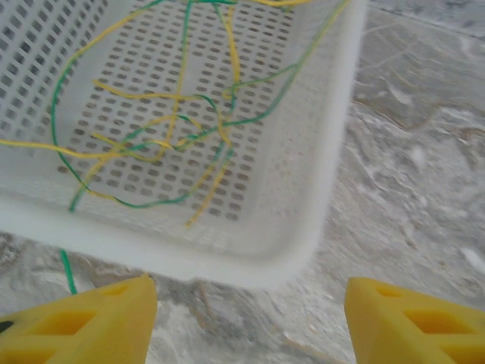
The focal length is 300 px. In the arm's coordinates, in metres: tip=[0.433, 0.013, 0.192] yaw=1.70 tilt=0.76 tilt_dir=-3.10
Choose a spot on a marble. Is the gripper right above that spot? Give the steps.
Marble: pixel (405, 223)
Spot straight below the gripper: (239, 287)
Offset right in the image ≈ 0.161 m
Offset up in the image ≈ 0.054 m
Image right, in the arm's axes = (cos(yaw), sin(yaw)) = (cos(1.70), sin(1.70)) = (-0.129, 0.992)
Image up, in the arm's axes = (-sin(yaw), cos(yaw)) = (-0.992, -0.129)
Move = offset right × image right + offset up × image up = 0.161 × (-0.129, 0.992) + 0.054 × (-0.992, -0.129) = (-0.074, 0.153) m
Goal = tip + move = (0.433, 0.013) + (-0.074, 0.153) = (0.359, 0.166) m
Length of the move = √((-0.074)² + 0.153²) = 0.170 m
Lined up (within 0.02 m)? 0.170 ≥ 0.02, so no
